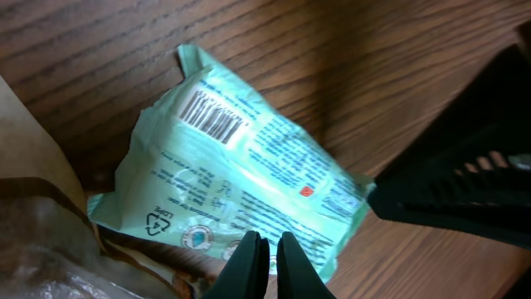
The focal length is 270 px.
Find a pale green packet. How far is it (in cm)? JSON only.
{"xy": [226, 173], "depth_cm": 11.5}
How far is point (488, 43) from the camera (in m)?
0.23
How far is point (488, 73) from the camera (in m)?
0.10
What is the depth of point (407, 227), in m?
0.22
